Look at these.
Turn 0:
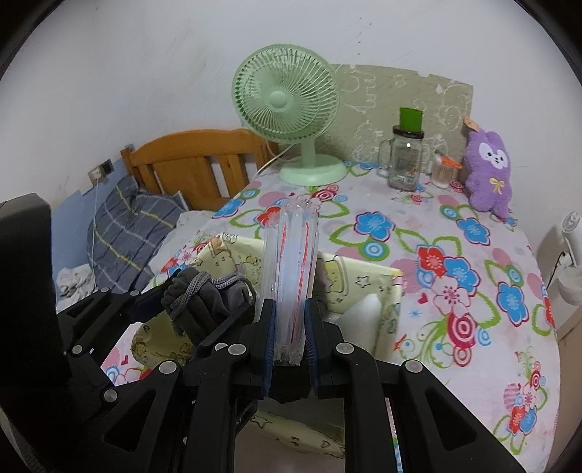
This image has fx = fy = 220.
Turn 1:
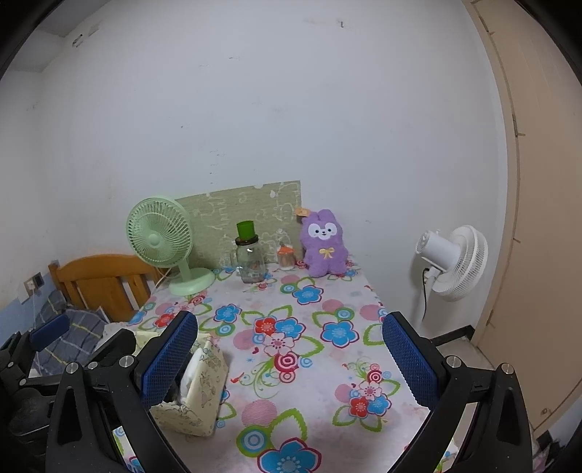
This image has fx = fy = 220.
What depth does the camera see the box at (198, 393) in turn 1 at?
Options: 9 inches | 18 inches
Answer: 9 inches
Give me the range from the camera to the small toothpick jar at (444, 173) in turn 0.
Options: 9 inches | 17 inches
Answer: 17 inches
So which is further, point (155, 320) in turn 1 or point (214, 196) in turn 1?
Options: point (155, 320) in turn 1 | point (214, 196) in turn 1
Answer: point (214, 196) in turn 1
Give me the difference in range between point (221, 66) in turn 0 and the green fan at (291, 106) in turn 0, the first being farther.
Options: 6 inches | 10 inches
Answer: 6 inches
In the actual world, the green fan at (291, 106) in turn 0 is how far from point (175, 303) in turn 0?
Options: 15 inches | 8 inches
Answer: 15 inches
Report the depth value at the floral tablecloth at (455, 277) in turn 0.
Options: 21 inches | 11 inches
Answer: 11 inches
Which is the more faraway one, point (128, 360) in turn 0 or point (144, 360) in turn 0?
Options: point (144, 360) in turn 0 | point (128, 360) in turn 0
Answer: point (128, 360) in turn 0
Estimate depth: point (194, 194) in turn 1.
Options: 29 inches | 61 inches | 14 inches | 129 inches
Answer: 29 inches
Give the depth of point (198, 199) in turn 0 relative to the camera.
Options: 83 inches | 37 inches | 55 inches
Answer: 37 inches
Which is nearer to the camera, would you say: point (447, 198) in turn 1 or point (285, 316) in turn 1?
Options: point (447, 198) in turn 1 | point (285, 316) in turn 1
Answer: point (285, 316) in turn 1
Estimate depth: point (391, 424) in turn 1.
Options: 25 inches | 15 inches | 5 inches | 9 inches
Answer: 9 inches
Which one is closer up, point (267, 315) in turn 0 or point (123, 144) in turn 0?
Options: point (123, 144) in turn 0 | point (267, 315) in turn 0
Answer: point (267, 315) in turn 0
